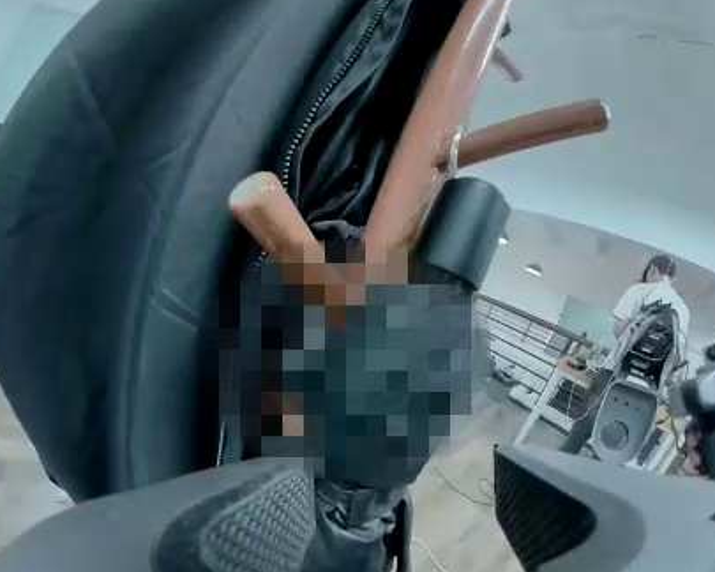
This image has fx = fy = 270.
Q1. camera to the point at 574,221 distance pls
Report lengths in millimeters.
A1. approximately 2547 millimeters

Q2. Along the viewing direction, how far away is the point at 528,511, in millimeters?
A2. approximately 60 millimeters

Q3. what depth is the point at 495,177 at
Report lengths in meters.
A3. approximately 3.297 meters

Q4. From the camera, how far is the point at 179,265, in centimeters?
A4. approximately 12.8 centimeters

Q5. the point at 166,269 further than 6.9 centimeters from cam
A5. yes

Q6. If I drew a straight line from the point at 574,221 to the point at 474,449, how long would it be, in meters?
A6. approximately 2.855 meters

